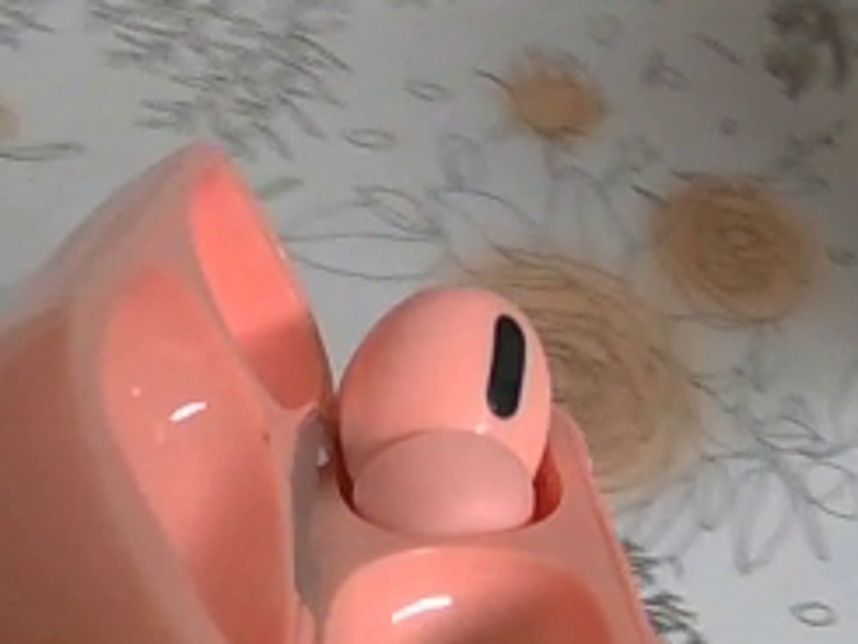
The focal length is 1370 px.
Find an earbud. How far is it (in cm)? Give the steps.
Position in the image: (446, 386)
Opposite edges: (337, 411), (551, 411)
Apparent span = 551 - 337 = 214 px
True span ≈ 1.5 cm
Distance = focal length × true span / apparent span = 1370 × 1.5 / 214 = 9.6 cm
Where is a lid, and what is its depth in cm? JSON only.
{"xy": [113, 456], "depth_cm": 6.2}
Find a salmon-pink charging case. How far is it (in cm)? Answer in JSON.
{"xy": [134, 544], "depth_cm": 6.2}
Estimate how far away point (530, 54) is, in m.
0.231
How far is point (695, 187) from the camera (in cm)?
22.2
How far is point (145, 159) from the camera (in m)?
0.196
